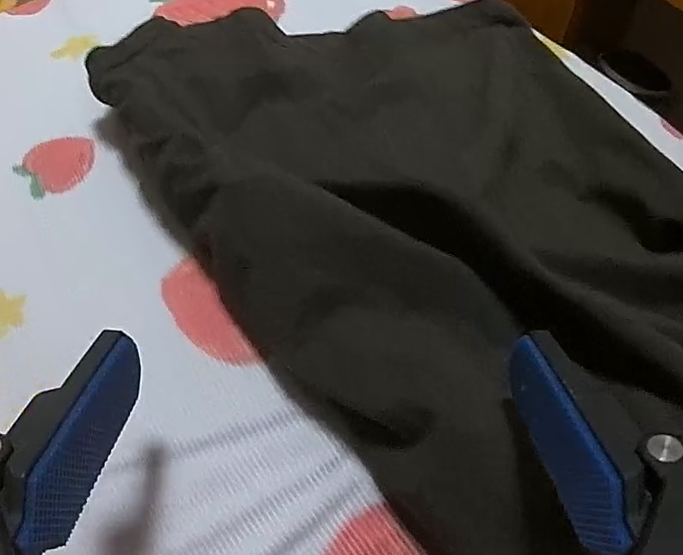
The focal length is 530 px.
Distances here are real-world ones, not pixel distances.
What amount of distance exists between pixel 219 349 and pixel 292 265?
0.034 meters

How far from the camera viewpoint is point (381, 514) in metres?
0.130

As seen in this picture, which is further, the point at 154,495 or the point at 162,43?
the point at 162,43

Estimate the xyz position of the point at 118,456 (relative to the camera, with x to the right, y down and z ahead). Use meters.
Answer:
(-0.059, 0.050, 0.130)

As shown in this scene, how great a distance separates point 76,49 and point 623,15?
1.455 meters

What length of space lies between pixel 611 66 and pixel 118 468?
4.783 feet

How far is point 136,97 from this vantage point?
0.172 meters

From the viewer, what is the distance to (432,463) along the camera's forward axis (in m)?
0.123

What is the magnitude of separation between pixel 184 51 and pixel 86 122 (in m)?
0.052

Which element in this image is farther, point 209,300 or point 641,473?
point 209,300

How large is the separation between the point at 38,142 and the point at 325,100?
0.402 ft

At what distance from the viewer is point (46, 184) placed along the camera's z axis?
0.588 ft

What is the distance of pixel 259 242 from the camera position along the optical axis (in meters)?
0.147

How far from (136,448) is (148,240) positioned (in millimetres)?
72

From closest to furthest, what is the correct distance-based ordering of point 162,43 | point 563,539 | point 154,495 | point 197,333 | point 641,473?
point 641,473 → point 563,539 → point 154,495 → point 197,333 → point 162,43

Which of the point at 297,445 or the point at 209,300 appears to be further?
the point at 209,300

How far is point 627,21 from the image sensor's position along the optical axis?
1.225m

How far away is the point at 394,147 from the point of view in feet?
0.625

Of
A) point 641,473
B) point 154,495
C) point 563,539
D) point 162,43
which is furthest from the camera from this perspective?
point 162,43

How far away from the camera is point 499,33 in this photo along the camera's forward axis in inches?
9.69

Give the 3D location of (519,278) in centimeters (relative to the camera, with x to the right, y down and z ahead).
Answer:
(5.0, 0.1, 14.6)

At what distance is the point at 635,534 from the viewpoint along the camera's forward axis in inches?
2.40

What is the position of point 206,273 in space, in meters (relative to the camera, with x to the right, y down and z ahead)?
(-0.043, -0.001, 0.166)
